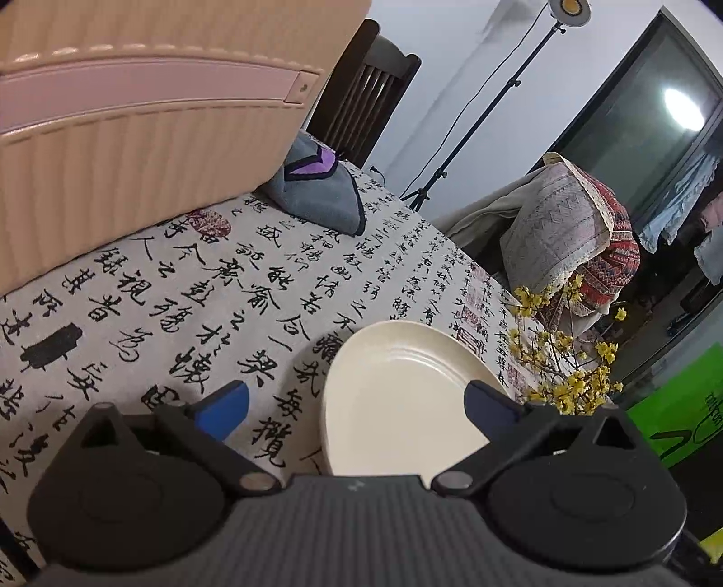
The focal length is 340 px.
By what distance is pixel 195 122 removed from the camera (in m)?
0.17

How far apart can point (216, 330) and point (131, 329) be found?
5.7cm

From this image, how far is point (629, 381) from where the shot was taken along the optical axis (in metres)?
2.12

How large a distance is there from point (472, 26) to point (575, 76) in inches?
24.97

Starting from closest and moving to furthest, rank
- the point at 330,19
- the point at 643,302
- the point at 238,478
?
the point at 238,478, the point at 330,19, the point at 643,302

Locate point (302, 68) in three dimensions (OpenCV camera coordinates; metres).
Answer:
(-0.041, -0.175, 0.210)

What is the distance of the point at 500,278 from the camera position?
40.18 inches

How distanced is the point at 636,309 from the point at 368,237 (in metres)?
4.18

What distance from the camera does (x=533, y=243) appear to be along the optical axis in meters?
0.86

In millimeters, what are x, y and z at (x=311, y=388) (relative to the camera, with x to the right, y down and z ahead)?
(-31, 60, 221)

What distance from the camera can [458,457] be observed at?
0.25 m

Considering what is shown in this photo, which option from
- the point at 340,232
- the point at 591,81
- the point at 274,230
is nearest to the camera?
the point at 274,230

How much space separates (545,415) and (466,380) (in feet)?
0.72

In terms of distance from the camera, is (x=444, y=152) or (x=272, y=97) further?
(x=444, y=152)

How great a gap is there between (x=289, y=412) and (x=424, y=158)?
1629 millimetres

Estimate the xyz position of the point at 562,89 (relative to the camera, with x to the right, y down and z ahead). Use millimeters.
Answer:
(1023, -1051, 1199)

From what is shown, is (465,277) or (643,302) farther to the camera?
(643,302)

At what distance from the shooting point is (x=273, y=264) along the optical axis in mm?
280

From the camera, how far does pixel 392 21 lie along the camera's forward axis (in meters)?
0.64

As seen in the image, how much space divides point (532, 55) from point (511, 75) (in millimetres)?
150

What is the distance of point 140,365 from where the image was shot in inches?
6.43

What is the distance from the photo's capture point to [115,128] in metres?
0.12

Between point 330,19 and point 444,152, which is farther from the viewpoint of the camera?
point 444,152
